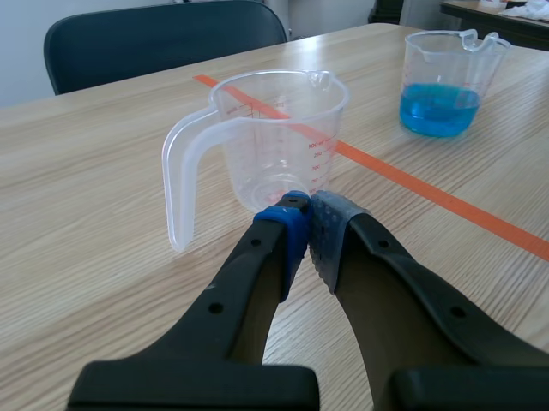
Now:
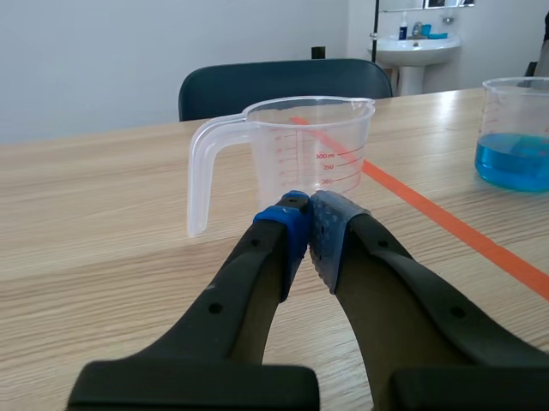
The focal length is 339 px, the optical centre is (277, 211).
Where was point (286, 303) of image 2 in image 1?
[313, 297]
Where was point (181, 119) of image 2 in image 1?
[57, 92]
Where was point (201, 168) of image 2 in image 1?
[183, 178]
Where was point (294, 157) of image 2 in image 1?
[284, 151]
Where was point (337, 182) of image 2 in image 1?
[322, 166]
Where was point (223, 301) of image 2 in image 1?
on the gripper
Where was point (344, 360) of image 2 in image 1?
hidden
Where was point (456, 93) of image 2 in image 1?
[344, 33]
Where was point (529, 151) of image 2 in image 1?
[450, 104]
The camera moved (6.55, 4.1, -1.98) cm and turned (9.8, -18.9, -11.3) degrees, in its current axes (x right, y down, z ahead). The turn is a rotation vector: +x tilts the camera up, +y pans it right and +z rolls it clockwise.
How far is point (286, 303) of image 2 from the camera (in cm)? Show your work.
Same point in image 1: (313, 297)
Lens distortion: small
With the camera's turn undone = (313, 297) rotated by (-9.8, 18.9, 11.3) degrees = (413, 392)
Parallax in x = 413 - 286 = 127 px
Pixels from centre = 413 - 277 = 136 px
Depth = (focal length × move right - pixels from centre × move ahead) / parallax = (339 × 6.55 - 136 × (-1.98)) / 127 = (2220.45 - (-269.28)) / 127 = 2489.73 / 127 = 19.6 cm
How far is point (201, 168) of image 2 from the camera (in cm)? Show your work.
Same point in image 1: (183, 178)
Lens distortion: small
With the camera's turn undone = (183, 178) rotated by (-9.8, 18.9, 11.3) degrees = (299, 230)
Parallax in x = 299 - 201 = 98 px
Pixels from centre = 299 - 277 = 22 px
Depth = (focal length × move right - pixels from centre × move ahead) / parallax = (339 × 6.55 - 22 × (-1.98)) / 98 = (2220.45 - (-43.56)) / 98 = 2264.01 / 98 = 23.1 cm
